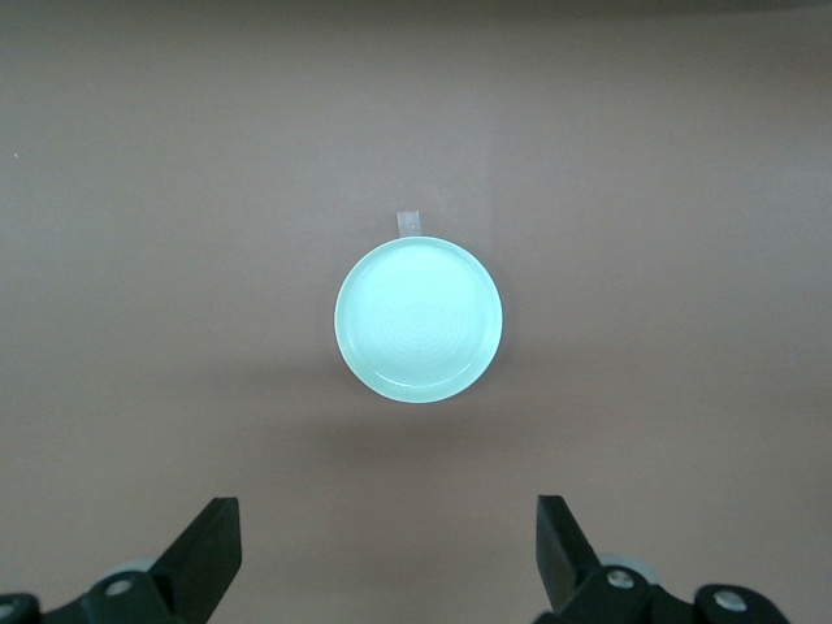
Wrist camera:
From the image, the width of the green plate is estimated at 18.7 cm.
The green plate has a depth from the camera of 57.1 cm.
